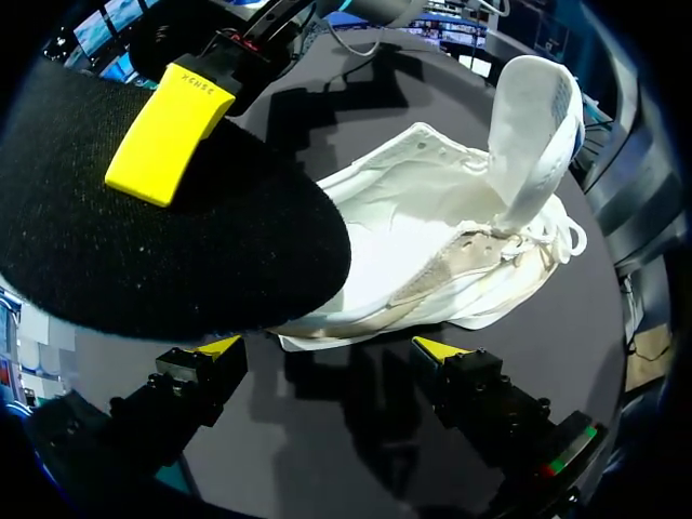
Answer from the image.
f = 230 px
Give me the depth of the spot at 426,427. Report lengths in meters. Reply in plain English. It's roughly 0.136 metres from the lens.
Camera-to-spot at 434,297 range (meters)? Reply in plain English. About 0.094 metres.
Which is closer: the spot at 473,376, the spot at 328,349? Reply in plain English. The spot at 473,376 is closest.
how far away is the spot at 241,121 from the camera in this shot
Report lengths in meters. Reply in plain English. Around 0.309 metres.
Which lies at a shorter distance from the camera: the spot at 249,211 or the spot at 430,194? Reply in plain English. That's the spot at 249,211.
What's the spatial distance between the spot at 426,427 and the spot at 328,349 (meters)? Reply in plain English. I'd say 0.106 metres.
